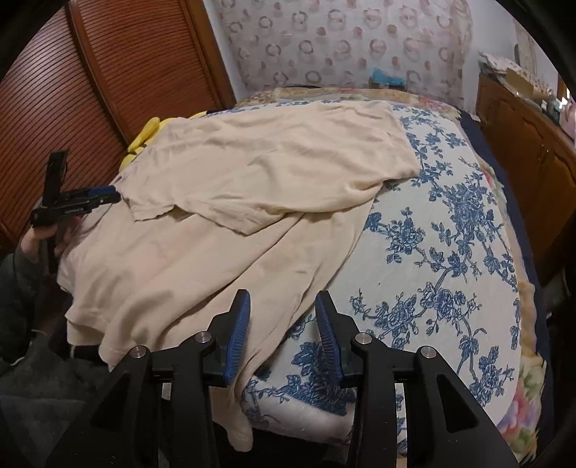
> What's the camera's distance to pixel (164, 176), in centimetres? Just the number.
29.6
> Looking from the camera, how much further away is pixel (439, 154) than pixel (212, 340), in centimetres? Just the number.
13.5
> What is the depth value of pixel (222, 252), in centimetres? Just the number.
18.2
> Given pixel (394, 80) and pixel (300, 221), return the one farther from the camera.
pixel (394, 80)
